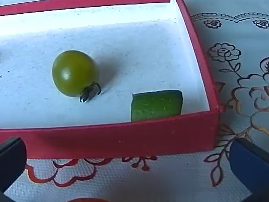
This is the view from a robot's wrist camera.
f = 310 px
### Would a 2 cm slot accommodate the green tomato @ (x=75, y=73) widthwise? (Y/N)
N

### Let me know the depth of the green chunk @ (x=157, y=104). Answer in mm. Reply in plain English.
Measured from the camera, the green chunk @ (x=157, y=104) is 173 mm away.

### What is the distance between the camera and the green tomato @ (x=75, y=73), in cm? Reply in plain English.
The green tomato @ (x=75, y=73) has a depth from the camera of 21.6 cm.

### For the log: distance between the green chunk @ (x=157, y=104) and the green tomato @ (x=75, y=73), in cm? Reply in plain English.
A straight line from the green chunk @ (x=157, y=104) to the green tomato @ (x=75, y=73) would be 7.1 cm long.

